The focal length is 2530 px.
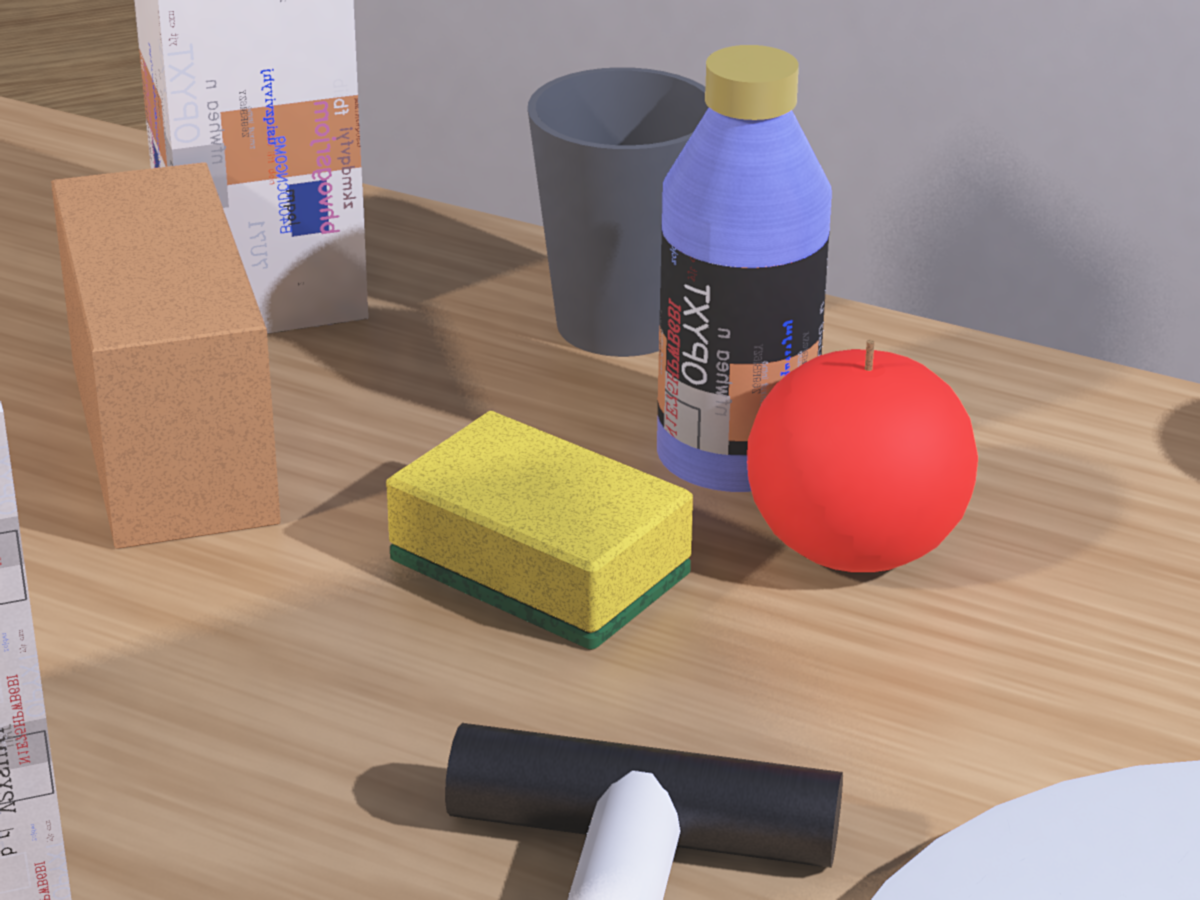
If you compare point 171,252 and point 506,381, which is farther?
point 506,381

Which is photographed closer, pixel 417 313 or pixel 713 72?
pixel 713 72

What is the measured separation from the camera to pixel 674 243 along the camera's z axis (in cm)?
84.0

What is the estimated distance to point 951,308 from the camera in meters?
1.33

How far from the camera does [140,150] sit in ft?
3.61

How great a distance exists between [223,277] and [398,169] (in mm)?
614

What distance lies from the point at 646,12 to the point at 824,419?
1.870 ft

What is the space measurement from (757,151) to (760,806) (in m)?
0.23

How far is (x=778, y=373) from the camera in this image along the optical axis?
0.85 meters

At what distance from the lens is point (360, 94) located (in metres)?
1.43

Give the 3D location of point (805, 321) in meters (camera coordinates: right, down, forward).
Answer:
(0.069, -0.043, 0.849)

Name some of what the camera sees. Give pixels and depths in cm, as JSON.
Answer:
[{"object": "cup", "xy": [609, 197], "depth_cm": 90.9}, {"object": "box", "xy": [167, 354], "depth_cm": 81.0}]

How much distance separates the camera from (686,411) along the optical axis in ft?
2.84

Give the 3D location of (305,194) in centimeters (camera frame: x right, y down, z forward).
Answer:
(-10.9, -9.5, 94.0)

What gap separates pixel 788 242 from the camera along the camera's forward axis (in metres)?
0.83

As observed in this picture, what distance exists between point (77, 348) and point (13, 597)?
0.35 m

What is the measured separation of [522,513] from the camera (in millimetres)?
805

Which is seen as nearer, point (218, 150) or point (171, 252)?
point (171, 252)
